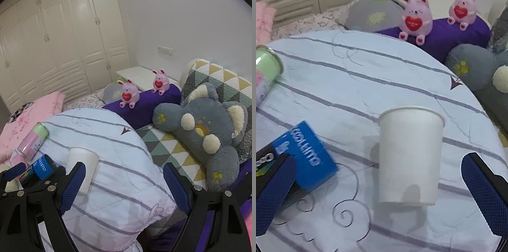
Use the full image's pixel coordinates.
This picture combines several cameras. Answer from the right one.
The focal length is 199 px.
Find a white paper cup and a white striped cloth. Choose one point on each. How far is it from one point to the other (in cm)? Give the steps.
White paper cup: pixel (409, 155), depth: about 16.3 cm
White striped cloth: pixel (349, 85), depth: about 29.8 cm
Gap in the image plane: about 9.8 cm
Depth gap = 29.8 - 16.3 = 13.5 cm
Distance = sqrt(gap in the image plane^2 + depth gap^2) = sqrt(9.8^2 + 13.5^2) = 16.7 cm
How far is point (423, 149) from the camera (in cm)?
16.6
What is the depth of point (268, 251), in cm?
13.9
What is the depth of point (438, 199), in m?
0.18
